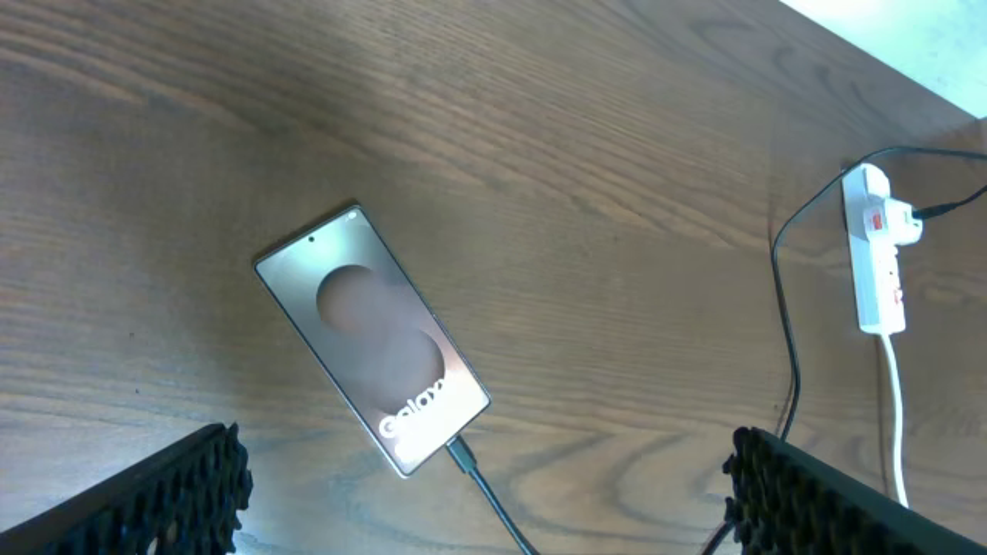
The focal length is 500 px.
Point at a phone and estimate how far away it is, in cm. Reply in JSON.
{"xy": [367, 326], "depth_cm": 32.7}
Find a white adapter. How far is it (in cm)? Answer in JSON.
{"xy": [882, 225], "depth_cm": 56.7}
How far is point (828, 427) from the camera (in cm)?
52.8
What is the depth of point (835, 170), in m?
0.62
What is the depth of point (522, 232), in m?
0.39
